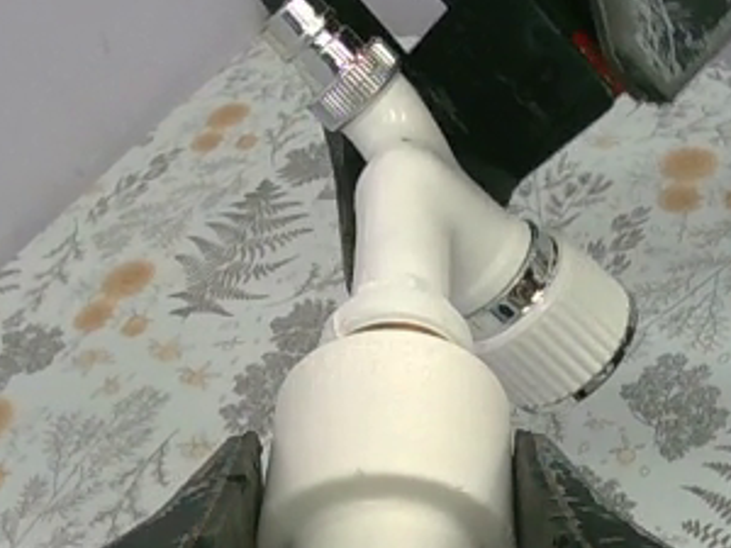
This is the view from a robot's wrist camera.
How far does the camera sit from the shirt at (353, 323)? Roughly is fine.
I'd need a view that shows the shirt, and this one doesn't.
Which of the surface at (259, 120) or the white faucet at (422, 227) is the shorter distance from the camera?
the white faucet at (422, 227)
